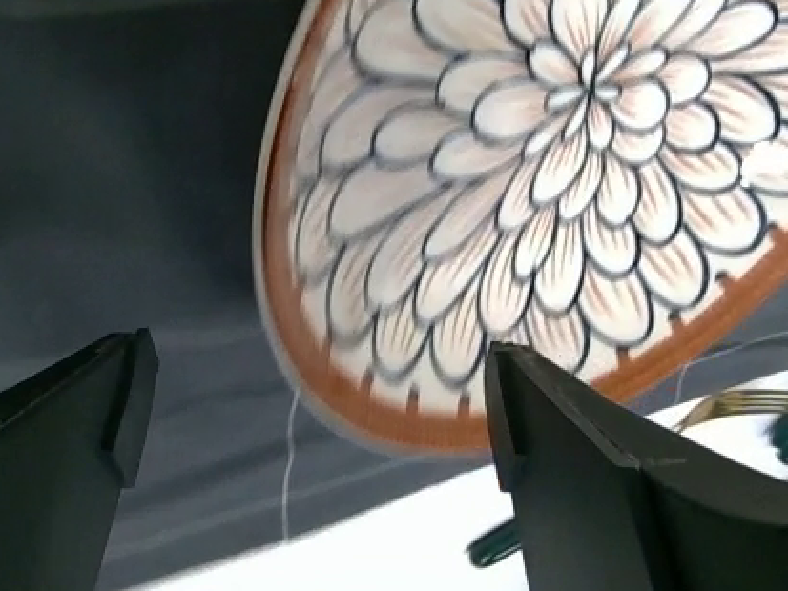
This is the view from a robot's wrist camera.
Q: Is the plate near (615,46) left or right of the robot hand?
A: right
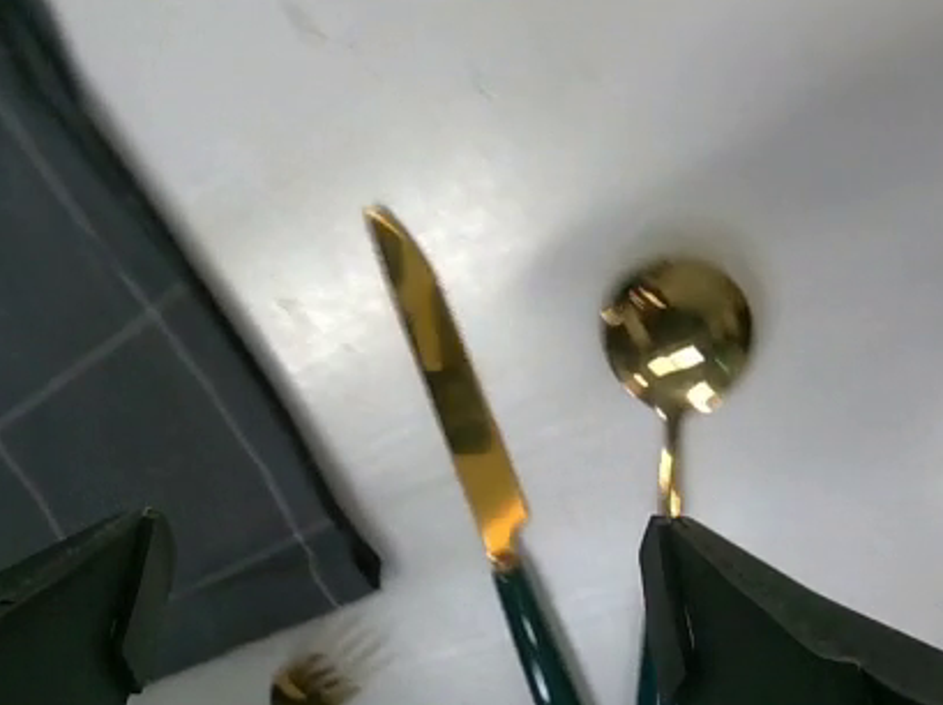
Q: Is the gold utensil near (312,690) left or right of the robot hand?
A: left
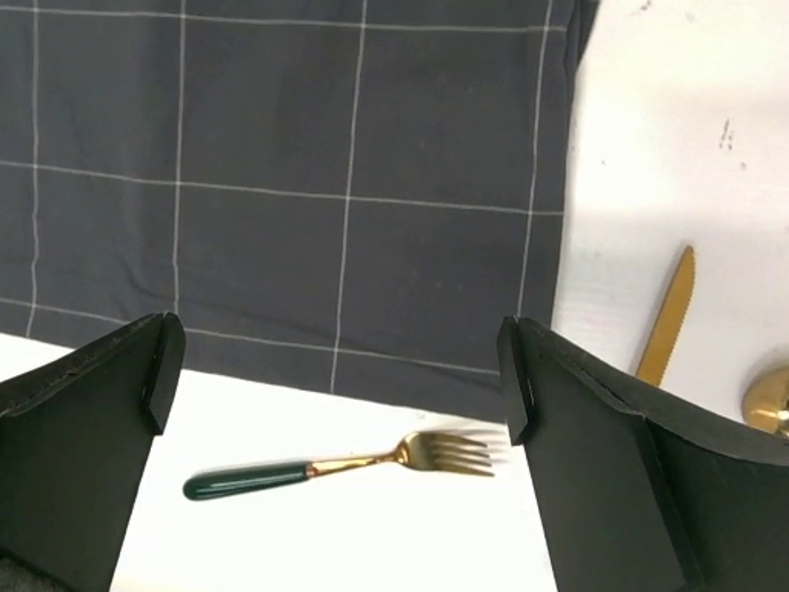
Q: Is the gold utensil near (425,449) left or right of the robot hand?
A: right
